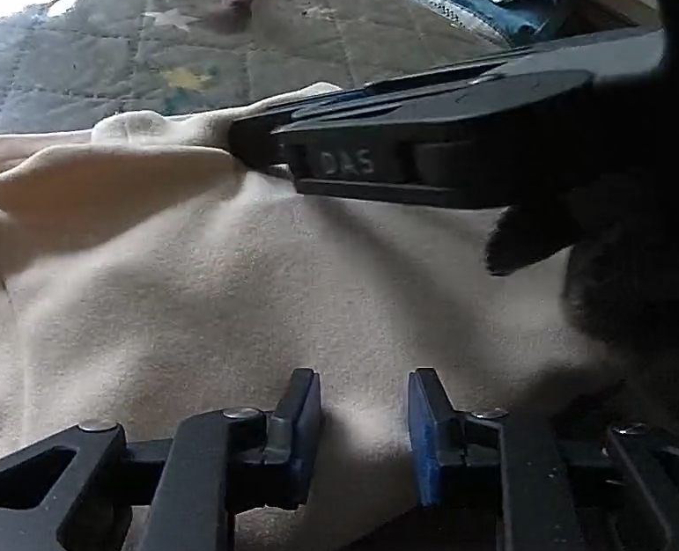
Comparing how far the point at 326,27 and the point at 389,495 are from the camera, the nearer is the point at 389,495.
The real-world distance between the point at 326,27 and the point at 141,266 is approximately two hundred thirty-two millimetres.
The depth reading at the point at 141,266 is one hundred seventy-one millimetres.
